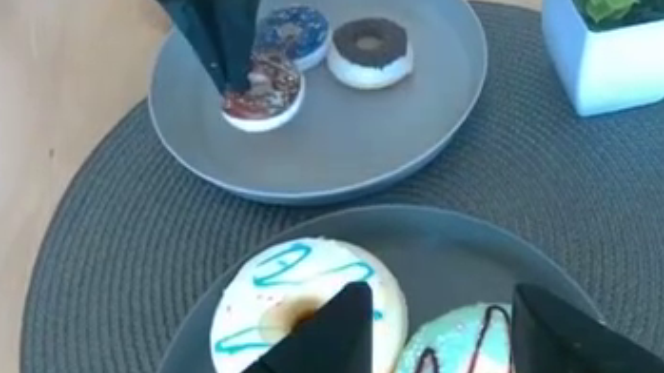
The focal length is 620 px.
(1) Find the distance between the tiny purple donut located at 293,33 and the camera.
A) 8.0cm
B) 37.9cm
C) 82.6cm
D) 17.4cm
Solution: B) 37.9cm
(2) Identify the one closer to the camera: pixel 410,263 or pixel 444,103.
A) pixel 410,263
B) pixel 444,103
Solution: A) pixel 410,263
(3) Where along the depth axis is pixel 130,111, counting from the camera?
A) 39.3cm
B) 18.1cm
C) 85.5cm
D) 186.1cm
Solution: A) 39.3cm
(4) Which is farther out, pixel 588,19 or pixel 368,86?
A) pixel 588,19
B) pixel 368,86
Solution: B) pixel 368,86
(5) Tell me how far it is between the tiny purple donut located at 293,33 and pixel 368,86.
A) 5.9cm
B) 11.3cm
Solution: A) 5.9cm
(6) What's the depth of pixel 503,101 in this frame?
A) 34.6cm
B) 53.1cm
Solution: A) 34.6cm
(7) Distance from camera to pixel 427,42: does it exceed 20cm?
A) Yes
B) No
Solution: A) Yes
